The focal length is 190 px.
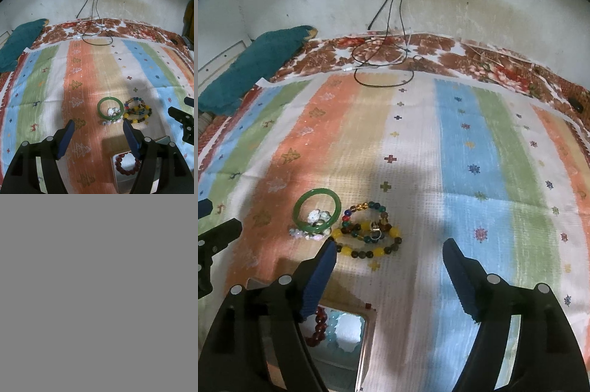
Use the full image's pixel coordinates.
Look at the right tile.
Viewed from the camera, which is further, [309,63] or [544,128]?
[309,63]

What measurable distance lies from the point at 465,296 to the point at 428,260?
14.7 centimetres

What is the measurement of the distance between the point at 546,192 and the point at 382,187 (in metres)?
0.314

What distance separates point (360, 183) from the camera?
0.903ft

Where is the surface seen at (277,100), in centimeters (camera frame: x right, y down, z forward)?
(-35.0, -28.7, 42.3)

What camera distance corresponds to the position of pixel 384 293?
200 millimetres

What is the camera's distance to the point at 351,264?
0.716 feet

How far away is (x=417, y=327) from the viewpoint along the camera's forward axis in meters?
0.175

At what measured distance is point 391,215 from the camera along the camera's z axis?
25.0 cm

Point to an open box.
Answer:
(369, 331)

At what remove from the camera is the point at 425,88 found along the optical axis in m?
0.419

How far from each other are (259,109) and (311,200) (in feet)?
1.376

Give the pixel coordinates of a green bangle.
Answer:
[318, 191]

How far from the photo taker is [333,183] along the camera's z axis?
0.905 ft

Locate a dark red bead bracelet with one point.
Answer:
(319, 325)

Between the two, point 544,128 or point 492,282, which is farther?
point 544,128

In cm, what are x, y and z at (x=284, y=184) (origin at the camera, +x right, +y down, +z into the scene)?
(-18.3, -1.9, 27.4)

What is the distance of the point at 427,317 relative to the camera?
7.11 inches

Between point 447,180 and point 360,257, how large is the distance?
0.169 metres

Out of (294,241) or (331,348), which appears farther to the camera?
(294,241)
